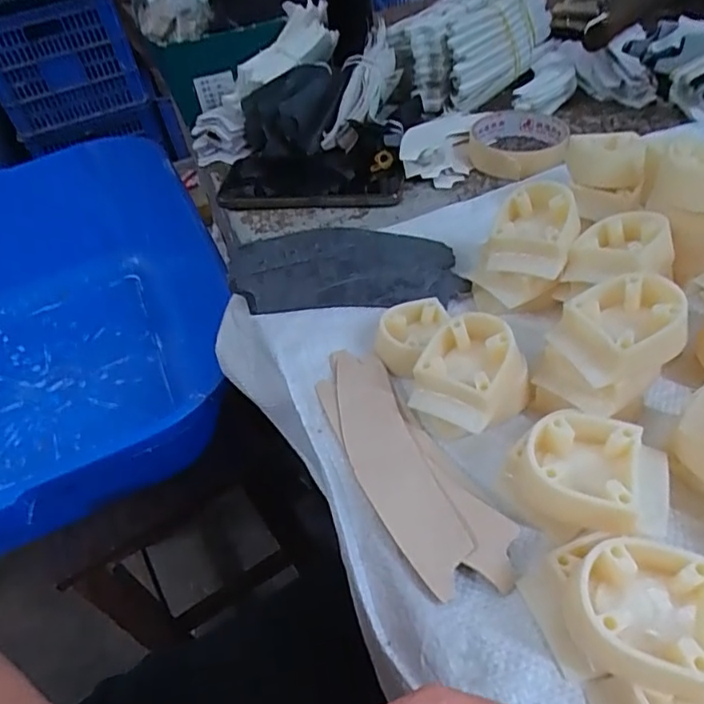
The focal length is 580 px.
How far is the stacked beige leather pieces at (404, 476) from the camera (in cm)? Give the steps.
Edge pixels: (325, 379), (502, 592)
Actual size ≈ 14.7 cm
Size in pixels = sqrt((502 - 325)^2 + (592 - 379)^2) = 277 px
Depth = focal length * actual size / size in pixels = 580 * 14.7 / 277 = 30.8 cm
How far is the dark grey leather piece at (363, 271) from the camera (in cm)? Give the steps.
Edge pixels: (229, 274), (455, 263)
Actual size ≈ 16.4 cm
Size in pixels = sqrt((455 - 229)^2 + (274 - 263)^2) = 226 px
Depth = focal length * actual size / size in pixels = 580 * 16.4 / 226 = 42.1 cm
